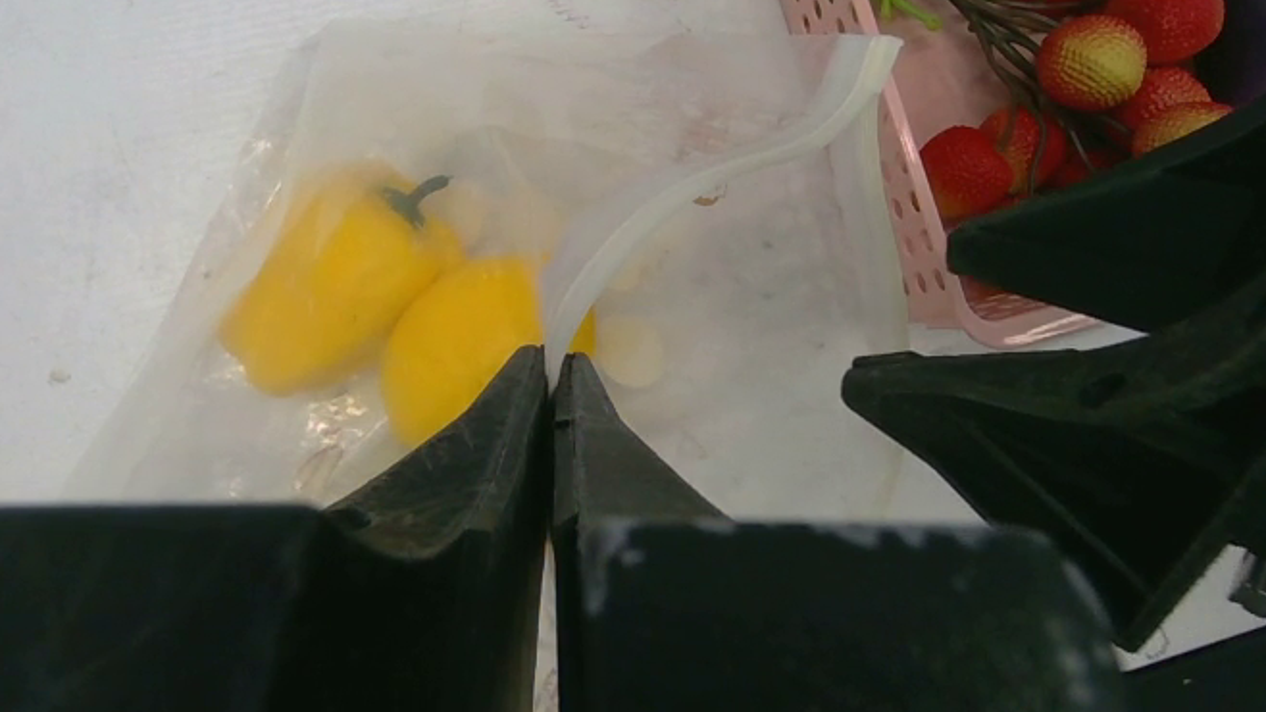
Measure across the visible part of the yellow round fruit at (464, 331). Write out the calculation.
Physical size ~ 6.9 cm
Edge pixels: (386, 403), (536, 268)
Apparent size = sqrt((536 - 386)**2 + (403 - 268)**2) = 202 px
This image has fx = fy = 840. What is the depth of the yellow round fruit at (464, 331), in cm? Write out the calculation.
Depth = focal length * physical size / apparent size = 840 * 6.9 / 202 = 28.7 cm
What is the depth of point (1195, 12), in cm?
31.9
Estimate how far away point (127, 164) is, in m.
0.350
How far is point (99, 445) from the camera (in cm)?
33.7
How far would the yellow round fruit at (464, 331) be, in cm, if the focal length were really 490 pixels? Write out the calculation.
Depth = focal length * physical size / apparent size = 490 * 6.9 / 202 = 16.7 cm
